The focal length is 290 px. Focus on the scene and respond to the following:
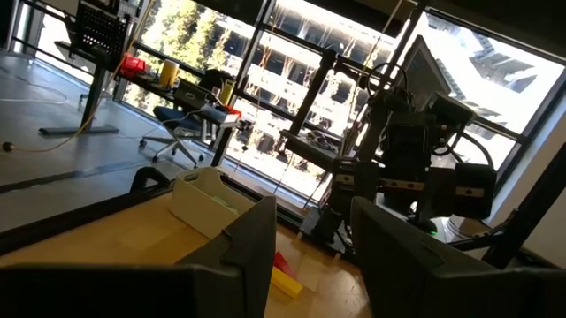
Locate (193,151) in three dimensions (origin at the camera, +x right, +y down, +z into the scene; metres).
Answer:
(-1.099, -0.126, 3.401)

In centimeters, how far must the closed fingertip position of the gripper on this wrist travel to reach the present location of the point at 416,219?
29.9

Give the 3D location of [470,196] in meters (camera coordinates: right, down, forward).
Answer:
(0.224, 0.042, 0.343)

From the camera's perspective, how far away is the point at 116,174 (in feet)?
7.795

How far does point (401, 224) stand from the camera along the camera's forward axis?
80mm

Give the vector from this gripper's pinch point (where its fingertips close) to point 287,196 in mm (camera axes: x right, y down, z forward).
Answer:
(16, 385, 3251)

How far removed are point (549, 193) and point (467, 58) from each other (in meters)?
3.118

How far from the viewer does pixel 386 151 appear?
0.408 metres

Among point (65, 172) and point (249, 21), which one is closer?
point (65, 172)

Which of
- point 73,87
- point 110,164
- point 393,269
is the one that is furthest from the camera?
point 73,87

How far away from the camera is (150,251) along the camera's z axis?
468 mm

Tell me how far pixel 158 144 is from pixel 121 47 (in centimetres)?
136.5

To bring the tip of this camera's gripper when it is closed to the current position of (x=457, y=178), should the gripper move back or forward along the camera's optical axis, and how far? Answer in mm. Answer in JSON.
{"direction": "forward", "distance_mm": 241}

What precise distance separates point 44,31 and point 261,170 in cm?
338.3

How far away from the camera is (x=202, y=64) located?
11.747 feet

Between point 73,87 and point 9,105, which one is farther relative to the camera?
point 73,87

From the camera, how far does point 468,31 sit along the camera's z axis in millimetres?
3032

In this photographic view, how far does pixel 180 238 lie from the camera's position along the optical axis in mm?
533

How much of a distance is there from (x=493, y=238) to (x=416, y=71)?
2.072 ft

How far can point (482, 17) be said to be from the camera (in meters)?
2.819

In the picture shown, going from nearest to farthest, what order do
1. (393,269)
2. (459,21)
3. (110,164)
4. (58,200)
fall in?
(393,269), (58,200), (110,164), (459,21)

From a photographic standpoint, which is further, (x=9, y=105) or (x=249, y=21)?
(x=249, y=21)

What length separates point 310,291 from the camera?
0.551 metres

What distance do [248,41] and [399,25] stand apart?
171.1 centimetres

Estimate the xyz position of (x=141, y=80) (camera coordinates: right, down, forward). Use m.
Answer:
(-1.119, -0.630, 2.200)

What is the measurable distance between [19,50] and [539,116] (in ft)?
20.665

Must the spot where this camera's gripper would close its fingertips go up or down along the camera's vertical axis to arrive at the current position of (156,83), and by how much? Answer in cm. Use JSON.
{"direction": "up", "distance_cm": 64.7}
